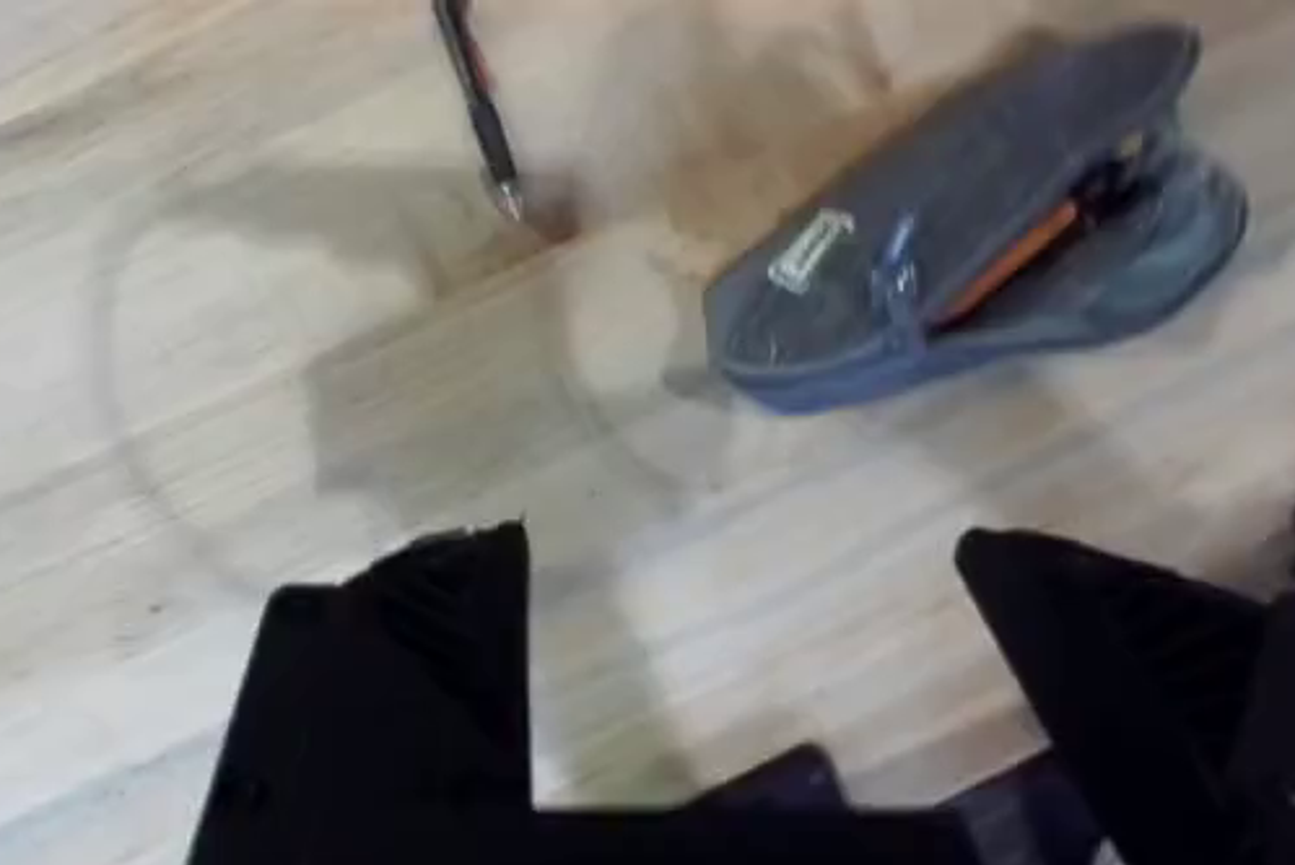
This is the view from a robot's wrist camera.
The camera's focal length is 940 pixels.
Along its longest axis, the bag measures 0.23 meters.
Straight-line distance, the pen at (481, 118) to the bag at (982, 237): 0.21 meters.
